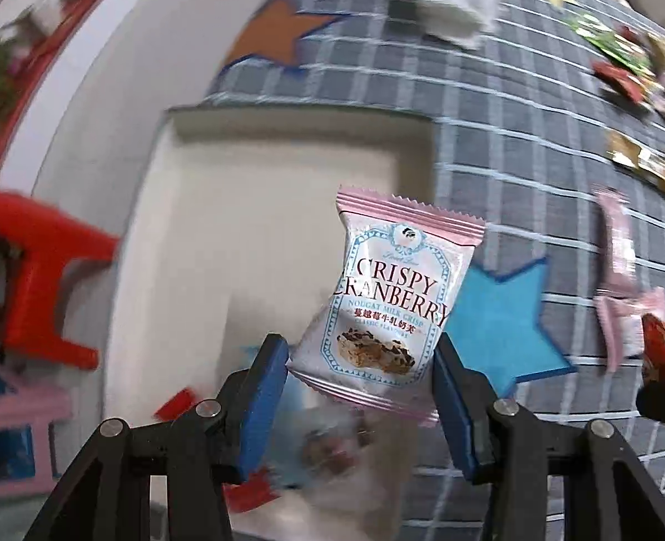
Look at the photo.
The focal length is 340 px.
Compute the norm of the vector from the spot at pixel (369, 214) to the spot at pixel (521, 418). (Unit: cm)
Around 8.3 centimetres.

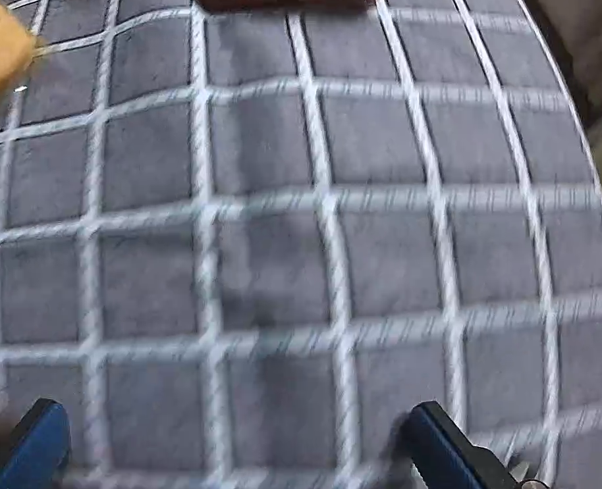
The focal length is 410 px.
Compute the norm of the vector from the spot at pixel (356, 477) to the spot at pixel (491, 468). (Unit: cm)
Around 5.7 centimetres.

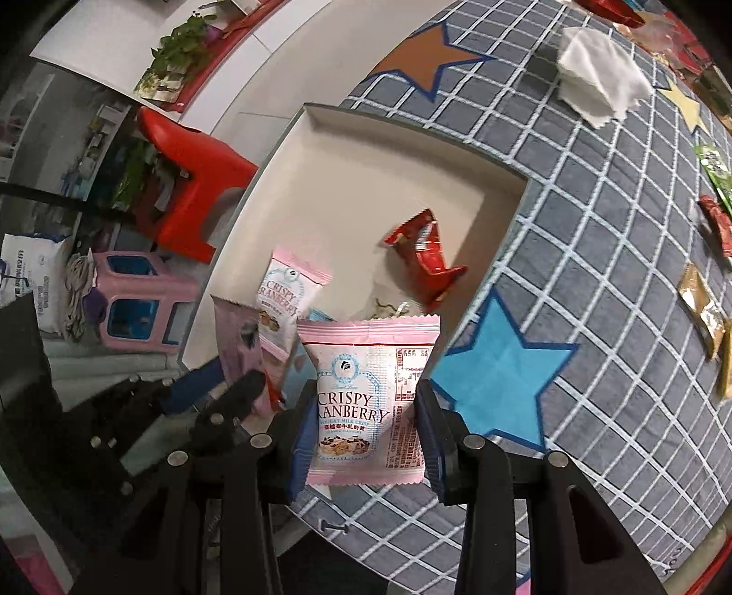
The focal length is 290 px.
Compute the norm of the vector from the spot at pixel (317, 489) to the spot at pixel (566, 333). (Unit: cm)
Around 22.6 centimetres.

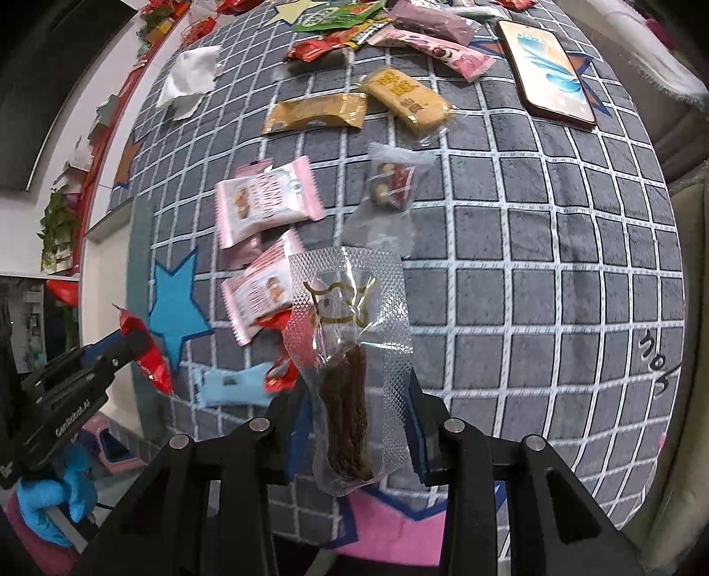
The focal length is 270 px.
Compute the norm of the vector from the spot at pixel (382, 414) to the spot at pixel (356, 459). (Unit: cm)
Around 2.2 centimetres.

